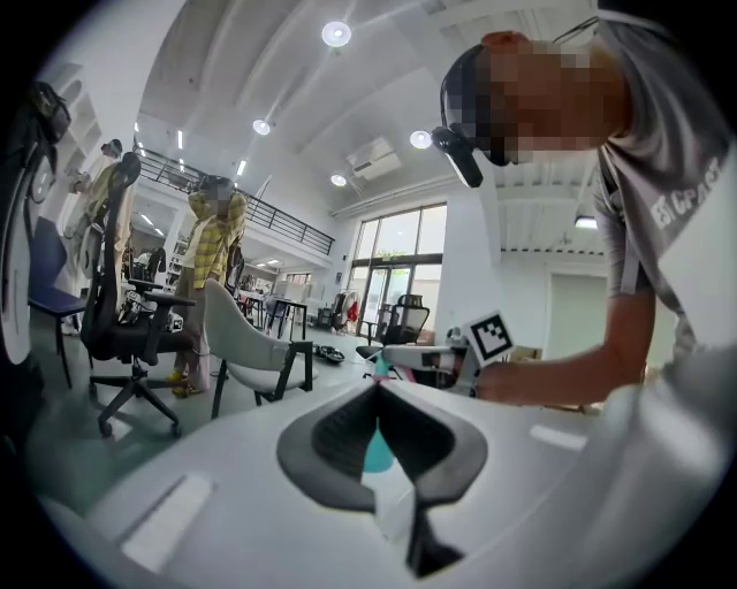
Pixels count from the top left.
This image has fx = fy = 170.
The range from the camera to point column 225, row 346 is 0.49 m.
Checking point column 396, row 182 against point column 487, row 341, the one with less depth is point column 487, row 341.
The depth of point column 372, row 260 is 5.90 m.
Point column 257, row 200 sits 4.75 m from the camera.
